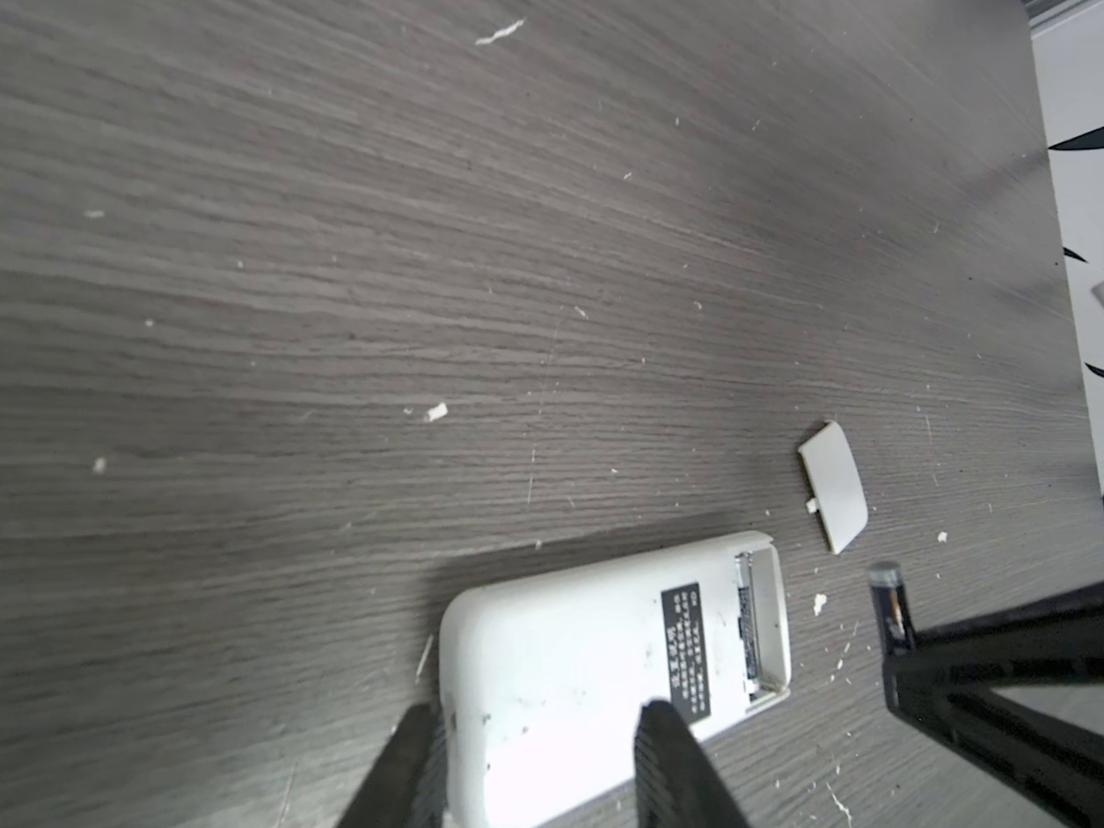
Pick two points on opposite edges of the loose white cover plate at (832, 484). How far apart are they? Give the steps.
True size ~ 5.2 cm
Opposite edges: (813, 431), (850, 544)
Size in the image = sqrt((850 - 813)**2 + (544 - 431)**2) = 119 px
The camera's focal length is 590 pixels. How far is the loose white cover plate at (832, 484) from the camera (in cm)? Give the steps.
Distance = focal length * true size / size in the image = 590 * 5.2 / 119 = 25.8 cm
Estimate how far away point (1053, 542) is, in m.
0.459
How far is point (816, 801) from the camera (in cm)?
23.5
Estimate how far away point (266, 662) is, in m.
0.126
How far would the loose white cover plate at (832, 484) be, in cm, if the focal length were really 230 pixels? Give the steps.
Distance = focal length * true size / size in the image = 230 * 5.2 / 119 = 10.1 cm
